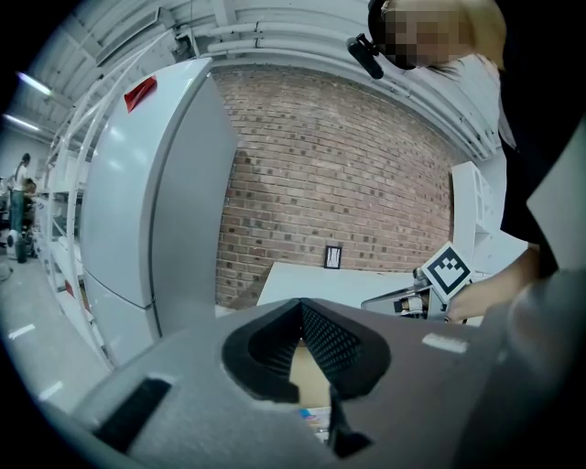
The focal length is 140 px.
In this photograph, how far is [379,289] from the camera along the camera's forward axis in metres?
0.58

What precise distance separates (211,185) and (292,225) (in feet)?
1.68

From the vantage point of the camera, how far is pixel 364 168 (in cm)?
90.3

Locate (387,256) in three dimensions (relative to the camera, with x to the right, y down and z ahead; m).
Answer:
(0.712, 0.190, 0.938)

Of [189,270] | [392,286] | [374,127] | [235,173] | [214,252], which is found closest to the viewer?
[189,270]

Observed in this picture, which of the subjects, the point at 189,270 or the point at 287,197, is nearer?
the point at 189,270

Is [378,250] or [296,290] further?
[378,250]

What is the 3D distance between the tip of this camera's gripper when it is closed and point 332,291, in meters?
0.48

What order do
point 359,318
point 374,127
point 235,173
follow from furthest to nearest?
1. point 374,127
2. point 235,173
3. point 359,318

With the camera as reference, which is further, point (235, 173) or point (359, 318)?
point (235, 173)

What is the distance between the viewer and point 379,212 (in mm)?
923

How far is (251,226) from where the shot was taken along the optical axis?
0.85 m

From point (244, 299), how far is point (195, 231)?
0.58 m

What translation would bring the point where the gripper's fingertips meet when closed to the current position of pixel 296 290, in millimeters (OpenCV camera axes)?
(-6, 169, 389)

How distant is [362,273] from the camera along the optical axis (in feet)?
2.78

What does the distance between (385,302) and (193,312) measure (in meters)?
0.76

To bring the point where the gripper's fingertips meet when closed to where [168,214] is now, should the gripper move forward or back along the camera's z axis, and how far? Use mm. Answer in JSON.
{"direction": "forward", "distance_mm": 232}

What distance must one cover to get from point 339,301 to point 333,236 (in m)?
0.51

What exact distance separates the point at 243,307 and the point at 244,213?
2.096ft

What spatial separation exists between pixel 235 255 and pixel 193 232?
14.70 inches

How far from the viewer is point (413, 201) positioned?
95.2 cm

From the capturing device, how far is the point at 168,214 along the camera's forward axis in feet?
1.14

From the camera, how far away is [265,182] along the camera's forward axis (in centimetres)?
84.6

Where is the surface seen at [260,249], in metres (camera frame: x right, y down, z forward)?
(-0.224, 0.110, 0.856)

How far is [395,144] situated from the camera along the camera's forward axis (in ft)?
3.03

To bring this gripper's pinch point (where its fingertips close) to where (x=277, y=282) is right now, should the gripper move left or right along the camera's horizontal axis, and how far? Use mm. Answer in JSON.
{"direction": "left", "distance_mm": 81}

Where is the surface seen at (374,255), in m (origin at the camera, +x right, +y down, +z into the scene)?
(0.587, 0.168, 0.928)
